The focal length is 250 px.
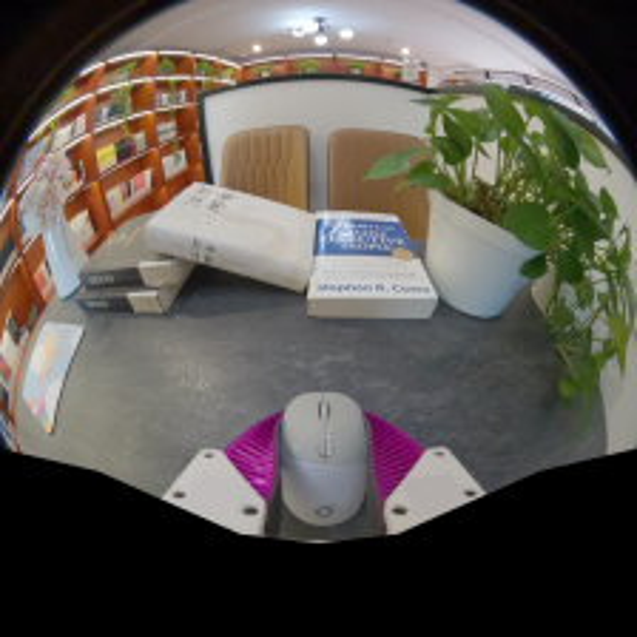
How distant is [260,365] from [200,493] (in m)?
0.17

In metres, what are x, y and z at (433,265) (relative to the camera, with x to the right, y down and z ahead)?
(0.140, -0.063, 0.277)

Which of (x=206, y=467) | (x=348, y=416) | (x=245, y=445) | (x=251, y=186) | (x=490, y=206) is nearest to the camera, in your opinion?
(x=206, y=467)

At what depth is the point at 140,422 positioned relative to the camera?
179 mm

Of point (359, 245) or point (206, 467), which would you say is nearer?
point (206, 467)

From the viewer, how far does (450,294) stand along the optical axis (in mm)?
269

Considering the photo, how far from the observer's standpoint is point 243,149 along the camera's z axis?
888 millimetres

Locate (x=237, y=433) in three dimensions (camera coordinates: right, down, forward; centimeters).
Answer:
(-6.8, 9.6, 18.3)

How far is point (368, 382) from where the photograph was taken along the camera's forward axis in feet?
0.71

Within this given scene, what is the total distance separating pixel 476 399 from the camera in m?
0.20

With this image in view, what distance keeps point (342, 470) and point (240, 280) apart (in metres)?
0.27

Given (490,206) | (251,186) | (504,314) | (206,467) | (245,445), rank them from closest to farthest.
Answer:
(206,467), (245,445), (490,206), (504,314), (251,186)

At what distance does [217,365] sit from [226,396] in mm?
37

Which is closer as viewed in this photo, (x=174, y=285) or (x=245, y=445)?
(x=245, y=445)

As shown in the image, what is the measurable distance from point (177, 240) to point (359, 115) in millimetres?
1108

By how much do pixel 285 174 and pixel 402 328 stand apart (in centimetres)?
98.9

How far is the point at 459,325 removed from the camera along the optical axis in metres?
0.26

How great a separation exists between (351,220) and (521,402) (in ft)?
1.13

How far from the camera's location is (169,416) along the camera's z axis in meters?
0.19

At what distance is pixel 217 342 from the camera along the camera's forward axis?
247 mm

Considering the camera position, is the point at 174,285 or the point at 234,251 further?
the point at 174,285

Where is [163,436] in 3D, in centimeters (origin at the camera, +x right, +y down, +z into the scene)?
(-14.2, 10.8, 17.4)

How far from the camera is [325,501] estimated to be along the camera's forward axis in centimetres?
11.0
